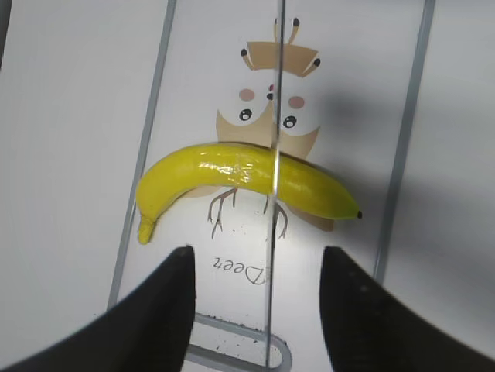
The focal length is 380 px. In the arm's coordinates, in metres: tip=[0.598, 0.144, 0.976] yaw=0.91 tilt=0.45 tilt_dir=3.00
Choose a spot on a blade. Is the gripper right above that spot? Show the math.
Blade: pixel (281, 17)
Spot straight below the gripper: (307, 220)
Offset right in the image: about -0.023 m
Offset up in the image: about 0.166 m
Image right, in the arm's axes = (cos(yaw), sin(yaw)) = (cos(0.91), sin(0.91)) = (0.614, 0.790)
Image up, in the arm's axes = (-sin(yaw), cos(yaw)) = (-0.790, 0.614)
Move = offset right * image right + offset up * image up = -0.023 * (0.614, 0.790) + 0.166 * (-0.790, 0.614) = (-0.145, 0.084) m
New position = tip + move = (0.598, 0.144) + (-0.145, 0.084) = (0.453, 0.228) m
Length of the move = sqrt((-0.145)^2 + 0.084^2) = 0.168 m
Lined up (within 0.02 m)? 0.168 >= 0.02, so no
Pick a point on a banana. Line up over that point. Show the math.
Banana: pixel (240, 166)
Spot straight below the gripper: (307, 220)
Offset right in the image: about -0.047 m
Offset up in the image: about 0.042 m
Image right, in the arm's axes = (cos(yaw), sin(yaw)) = (cos(0.91), sin(0.91)) = (0.614, 0.790)
Image up, in the arm's axes = (-sin(yaw), cos(yaw)) = (-0.790, 0.614)
Move = offset right * image right + offset up * image up = -0.047 * (0.614, 0.790) + 0.042 * (-0.790, 0.614) = (-0.062, -0.011) m
New position = tip + move = (0.598, 0.144) + (-0.062, -0.011) = (0.536, 0.133) m
Length of the move = sqrt((-0.062)^2 + (-0.011)^2) = 0.063 m
Already lined up (within 0.02 m)? 0.063 >= 0.02, so no
